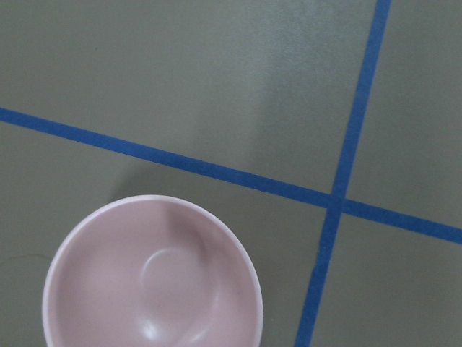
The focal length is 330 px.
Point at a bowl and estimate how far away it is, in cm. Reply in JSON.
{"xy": [151, 272], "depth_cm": 23.4}
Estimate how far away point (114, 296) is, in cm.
22.4
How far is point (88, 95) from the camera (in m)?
0.253
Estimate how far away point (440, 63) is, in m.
0.235
